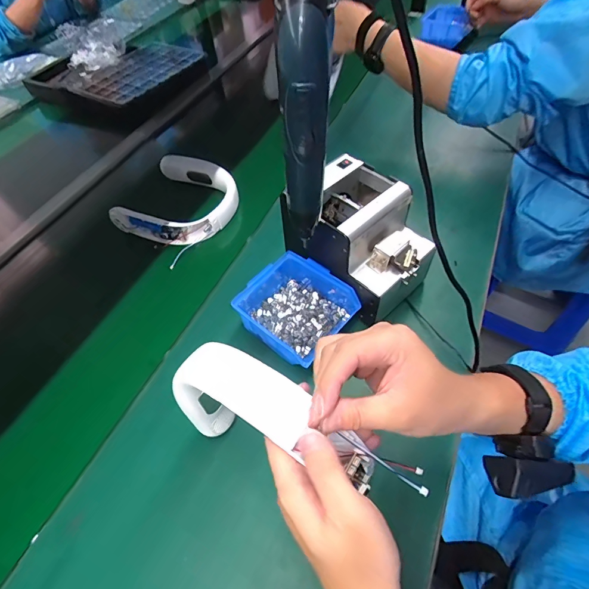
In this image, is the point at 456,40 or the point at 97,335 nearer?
the point at 97,335

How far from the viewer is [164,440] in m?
0.449

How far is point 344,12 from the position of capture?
71.5cm

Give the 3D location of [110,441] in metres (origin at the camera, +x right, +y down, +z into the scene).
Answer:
(-0.219, 0.175, 0.432)

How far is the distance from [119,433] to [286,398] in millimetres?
285

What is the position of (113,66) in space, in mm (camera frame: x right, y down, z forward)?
(-577, -727, 1155)

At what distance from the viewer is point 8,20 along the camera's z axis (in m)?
1.268

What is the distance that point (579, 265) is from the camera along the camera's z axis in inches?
31.39

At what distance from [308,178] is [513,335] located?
1202 mm

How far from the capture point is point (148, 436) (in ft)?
1.470

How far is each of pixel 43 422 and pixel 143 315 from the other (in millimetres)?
277

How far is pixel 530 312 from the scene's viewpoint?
1409 mm

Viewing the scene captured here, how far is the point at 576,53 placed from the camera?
52.3cm

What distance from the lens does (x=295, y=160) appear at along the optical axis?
0.279 meters

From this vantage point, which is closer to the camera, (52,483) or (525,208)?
(52,483)

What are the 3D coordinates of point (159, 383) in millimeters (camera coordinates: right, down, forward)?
(-181, 120, 486)

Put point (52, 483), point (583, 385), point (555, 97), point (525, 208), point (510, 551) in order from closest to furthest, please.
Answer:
point (583, 385) < point (510, 551) < point (555, 97) < point (52, 483) < point (525, 208)

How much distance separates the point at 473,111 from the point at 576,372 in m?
0.505

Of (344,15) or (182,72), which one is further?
(182,72)

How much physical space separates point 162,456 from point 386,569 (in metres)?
0.316

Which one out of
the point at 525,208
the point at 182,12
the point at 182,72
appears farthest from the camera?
the point at 182,12

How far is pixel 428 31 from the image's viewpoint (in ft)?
3.685

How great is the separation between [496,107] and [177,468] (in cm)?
73.9
